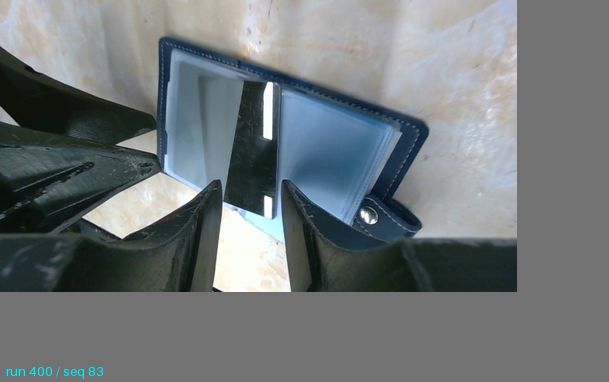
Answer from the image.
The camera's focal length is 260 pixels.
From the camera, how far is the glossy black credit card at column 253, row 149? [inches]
The glossy black credit card at column 253, row 149 sits 6.2 inches from the camera.
